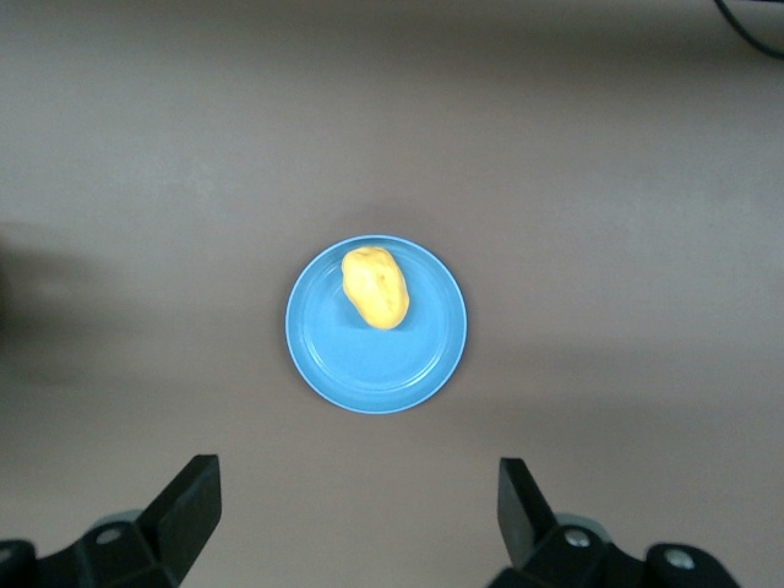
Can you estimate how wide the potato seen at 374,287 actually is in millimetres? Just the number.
61
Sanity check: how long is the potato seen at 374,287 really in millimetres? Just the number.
89
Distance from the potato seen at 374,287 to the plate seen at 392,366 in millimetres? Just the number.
107
